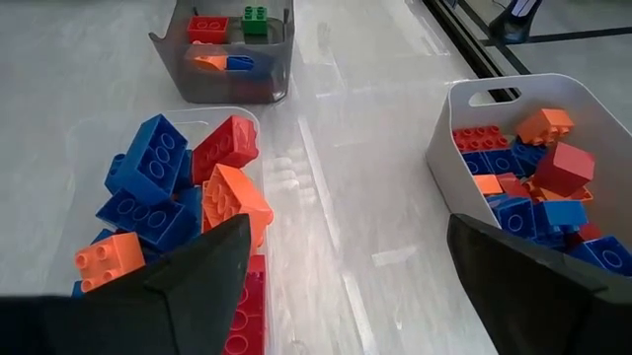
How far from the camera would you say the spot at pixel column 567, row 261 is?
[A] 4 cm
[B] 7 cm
B
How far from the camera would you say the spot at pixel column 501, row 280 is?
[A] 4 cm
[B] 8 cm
B
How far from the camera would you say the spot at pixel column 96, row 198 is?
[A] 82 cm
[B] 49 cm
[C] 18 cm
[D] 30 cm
D
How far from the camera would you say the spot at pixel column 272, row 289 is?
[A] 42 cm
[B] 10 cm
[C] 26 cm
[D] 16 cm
C
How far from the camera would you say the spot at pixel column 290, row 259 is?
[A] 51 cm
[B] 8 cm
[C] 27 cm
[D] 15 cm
C
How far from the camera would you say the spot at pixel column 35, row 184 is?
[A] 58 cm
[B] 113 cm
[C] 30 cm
C
